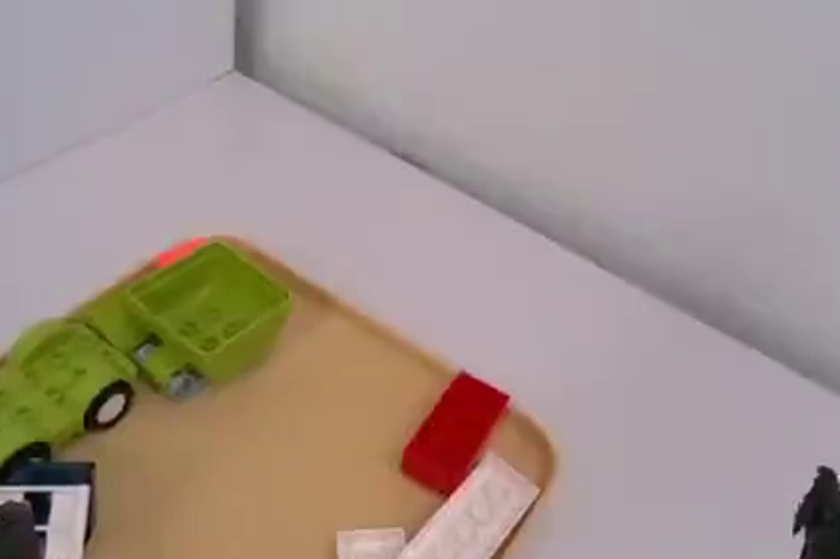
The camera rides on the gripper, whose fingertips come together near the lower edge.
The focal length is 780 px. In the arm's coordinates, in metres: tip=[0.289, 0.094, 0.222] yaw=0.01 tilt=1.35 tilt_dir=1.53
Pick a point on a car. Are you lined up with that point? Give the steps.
Car: pixel (58, 386)
Where the gripper would land if it went straight down: below the image
Error right in the image: about -0.137 m
Error up in the image: about 0.204 m
Image right, in the arm's axes = (cos(yaw), sin(yaw)) = (cos(0.01), sin(0.01)) = (1.000, 0.010)
Image up, in the arm's axes = (-sin(yaw), cos(yaw)) = (-0.010, 1.000)
Move = error right * image right + error up * image up = -0.137 * (1.000, 0.010) + 0.204 * (-0.010, 1.000) = (-0.139, 0.203) m
Target = tip + move = (0.289, 0.094) + (-0.139, 0.203) = (0.150, 0.297) m
Distance to move = sqrt((-0.139)^2 + 0.203^2) = 0.246 m
Lined up (within 0.02 m)? 0.246 >= 0.02, so no
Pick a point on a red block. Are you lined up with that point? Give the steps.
Red block: pixel (444, 450)
Where the gripper would land if it went straight down: below the image
Error right in the image: about 0.056 m
Error up in the image: about 0.193 m
Image right, in the arm's axes = (cos(yaw), sin(yaw)) = (cos(0.01), sin(0.01)) = (1.000, 0.010)
Image up, in the arm's axes = (-sin(yaw), cos(yaw)) = (-0.010, 1.000)
Move = error right * image right + error up * image up = 0.056 * (1.000, 0.010) + 0.193 * (-0.010, 1.000) = (0.054, 0.194) m
Target = tip + move = (0.289, 0.094) + (0.054, 0.194) = (0.343, 0.288) m
Distance to move = sqrt(0.054^2 + 0.194^2) = 0.201 m
Lined up (within 0.02 m)? 0.201 >= 0.02, so no
